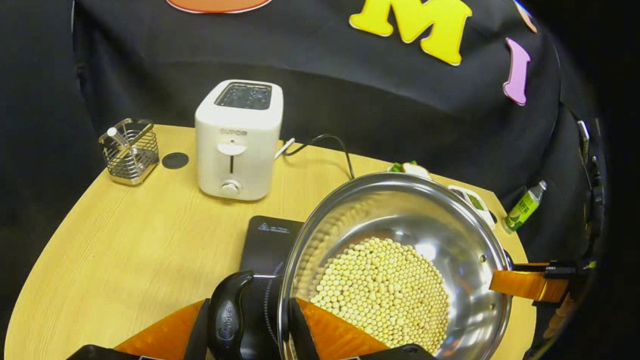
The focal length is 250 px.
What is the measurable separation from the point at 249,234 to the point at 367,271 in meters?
0.147

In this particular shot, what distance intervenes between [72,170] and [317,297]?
26.37 inches

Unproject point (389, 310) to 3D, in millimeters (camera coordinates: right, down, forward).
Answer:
(77, 140, 201)

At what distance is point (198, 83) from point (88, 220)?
415 millimetres

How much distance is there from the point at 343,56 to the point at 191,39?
34.6 cm

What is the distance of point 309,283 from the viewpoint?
0.193 m

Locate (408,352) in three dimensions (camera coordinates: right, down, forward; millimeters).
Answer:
(43, 76, 70)

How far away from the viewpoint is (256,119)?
0.955ft

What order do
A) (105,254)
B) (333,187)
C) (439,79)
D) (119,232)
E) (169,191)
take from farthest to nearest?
(439,79)
(333,187)
(169,191)
(119,232)
(105,254)

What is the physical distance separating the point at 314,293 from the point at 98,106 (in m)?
0.705

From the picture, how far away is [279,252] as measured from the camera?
0.266 metres

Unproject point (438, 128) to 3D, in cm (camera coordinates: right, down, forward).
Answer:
(37.1, -17.8, 66.6)

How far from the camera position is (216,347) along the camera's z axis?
0.089 meters

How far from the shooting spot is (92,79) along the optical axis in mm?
358

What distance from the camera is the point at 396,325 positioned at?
0.189m

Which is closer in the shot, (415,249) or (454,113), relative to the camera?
(415,249)

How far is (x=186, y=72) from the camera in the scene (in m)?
0.447

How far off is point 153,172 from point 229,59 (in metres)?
0.331

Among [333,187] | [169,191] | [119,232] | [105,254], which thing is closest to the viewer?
[105,254]

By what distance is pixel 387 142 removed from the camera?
66.9 centimetres

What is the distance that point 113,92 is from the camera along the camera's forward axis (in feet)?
1.357

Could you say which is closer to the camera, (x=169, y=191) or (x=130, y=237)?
(x=130, y=237)

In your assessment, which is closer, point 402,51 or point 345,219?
point 345,219
